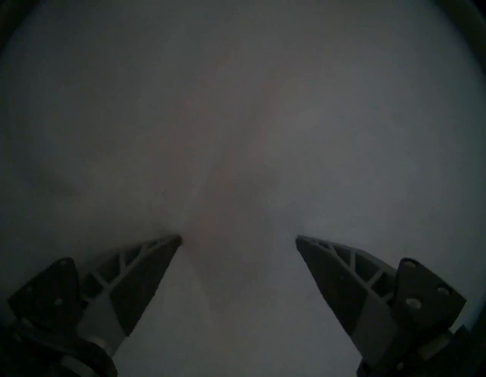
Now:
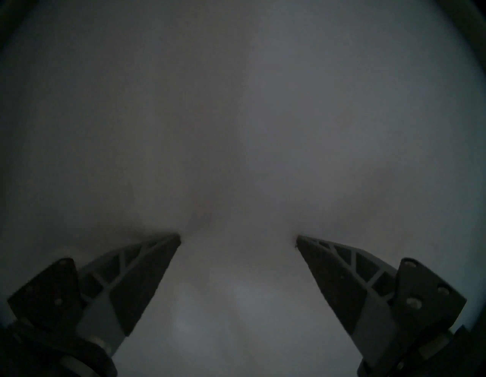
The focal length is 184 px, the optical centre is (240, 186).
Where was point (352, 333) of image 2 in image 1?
on the gripper
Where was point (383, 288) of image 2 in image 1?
on the gripper
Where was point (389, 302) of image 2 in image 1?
on the gripper
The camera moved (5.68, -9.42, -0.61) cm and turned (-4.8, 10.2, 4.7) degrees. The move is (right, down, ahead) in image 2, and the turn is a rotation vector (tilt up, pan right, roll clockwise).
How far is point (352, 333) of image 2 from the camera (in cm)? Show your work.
Match in image 1: it moves with the camera, so can't triangulate
Depth by eye ~ 6.0 cm
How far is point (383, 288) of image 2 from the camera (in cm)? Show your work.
Match in image 1: it moves with the camera, so can't triangulate
Depth by eye ~ 6.1 cm
